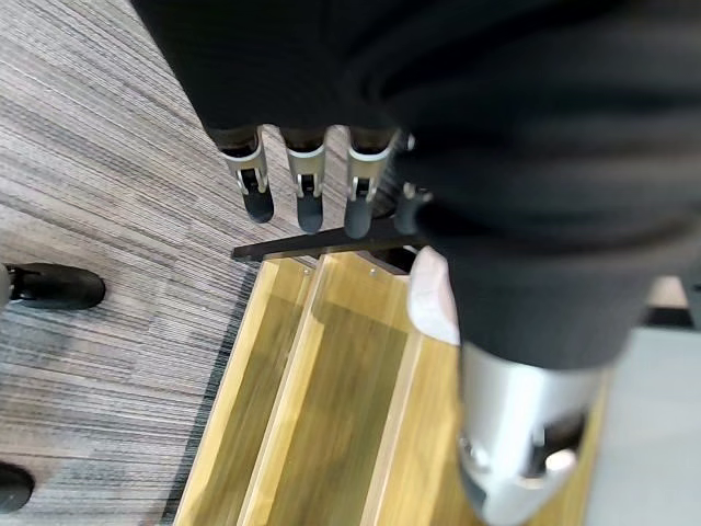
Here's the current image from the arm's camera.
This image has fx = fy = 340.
* **the surface at (244, 219) camera distance:** 66.4 cm
* **viewer distance to the surface at (490, 338):** 6.2 cm
* **range to the surface at (250, 357):** 57.9 cm
* **the surface at (13, 324)-the surface at (540, 467) closer to camera:** the surface at (540, 467)
* **real distance the surface at (49, 334) to the surface at (250, 357):** 28.6 cm
